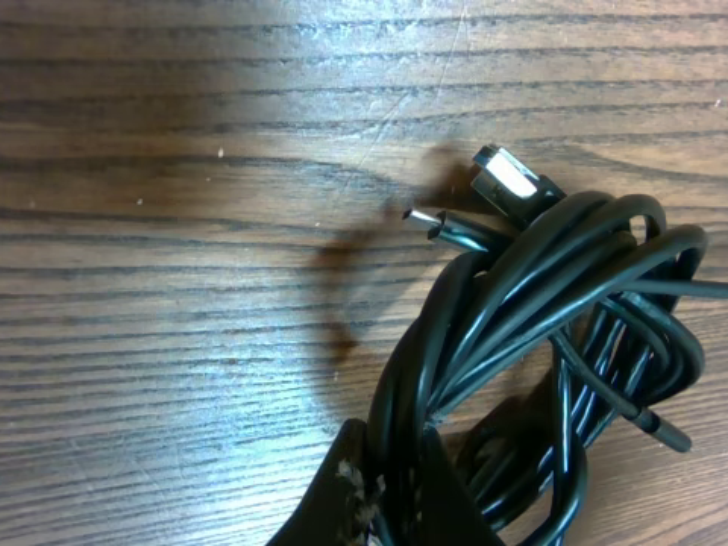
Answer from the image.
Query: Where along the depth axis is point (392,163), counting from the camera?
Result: 116mm
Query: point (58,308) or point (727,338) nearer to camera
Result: point (58,308)
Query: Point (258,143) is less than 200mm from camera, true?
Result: yes
